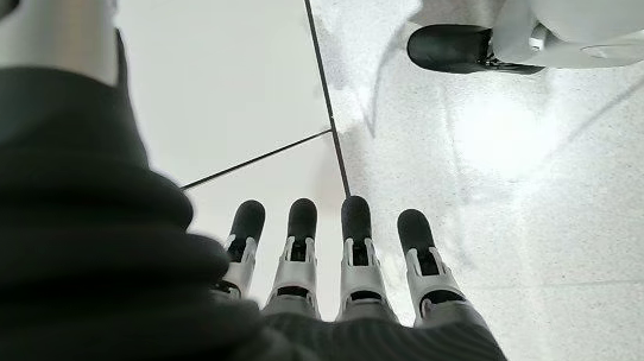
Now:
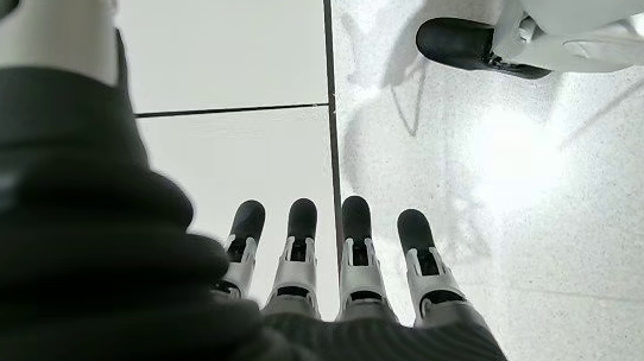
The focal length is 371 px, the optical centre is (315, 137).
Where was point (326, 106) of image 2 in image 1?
[329, 131]
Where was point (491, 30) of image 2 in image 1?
[484, 32]
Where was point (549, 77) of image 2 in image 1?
[547, 71]
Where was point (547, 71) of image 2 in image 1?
[545, 67]
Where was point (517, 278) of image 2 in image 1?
[549, 275]
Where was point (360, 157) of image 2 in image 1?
[369, 176]
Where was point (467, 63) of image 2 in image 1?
[464, 67]
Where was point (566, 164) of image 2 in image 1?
[578, 153]
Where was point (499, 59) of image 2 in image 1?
[496, 60]
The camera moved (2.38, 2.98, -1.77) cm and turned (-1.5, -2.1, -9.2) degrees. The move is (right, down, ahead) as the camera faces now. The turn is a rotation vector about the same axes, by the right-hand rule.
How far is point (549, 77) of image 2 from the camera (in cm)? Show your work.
Same point in image 1: (547, 71)
Lens distortion: too large to triangulate
Depth ≈ 53.0 cm
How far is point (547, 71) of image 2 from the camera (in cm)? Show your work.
Same point in image 1: (545, 67)
Lens distortion: too large to triangulate
Depth ≈ 51.2 cm
